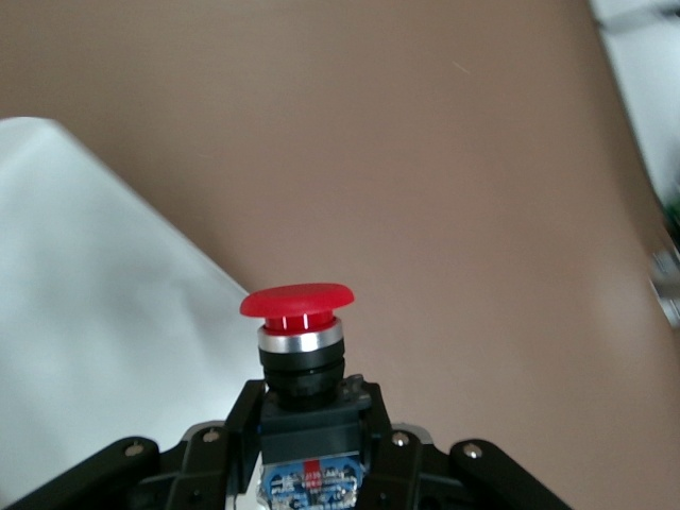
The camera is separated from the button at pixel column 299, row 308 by 13.7cm.
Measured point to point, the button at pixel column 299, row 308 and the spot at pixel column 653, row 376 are 52.9cm apart.
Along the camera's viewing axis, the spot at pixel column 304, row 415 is 13.3cm out.
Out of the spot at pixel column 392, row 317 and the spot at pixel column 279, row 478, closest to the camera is the spot at pixel column 279, row 478.
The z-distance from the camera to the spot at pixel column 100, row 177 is 27.4cm.
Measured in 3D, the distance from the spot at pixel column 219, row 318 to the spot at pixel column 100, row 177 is 12.3cm.
